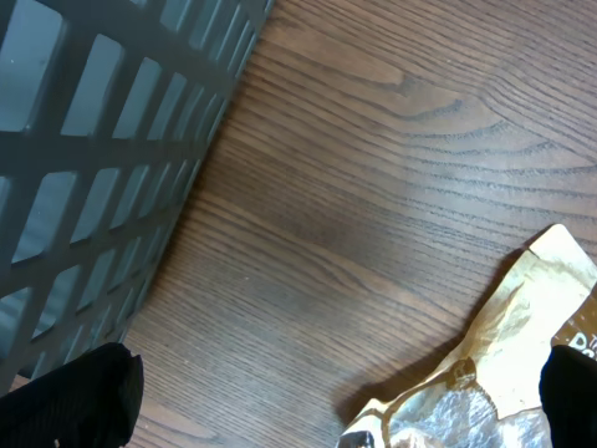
Measured only along the gripper's pointing direction, how far away from the fingertips is the packet, in m?
about 0.123 metres

Measured only along the gripper's pointing direction, how far away from the fingertips is the grey basket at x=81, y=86, in m?
about 0.029 metres

Up or down, and how much, to bring the fingers in line with the grey basket in the wrist camera picture, in m?
0.060 metres up

Check: the packet lies to the left of the end effector? Return a boolean.
false

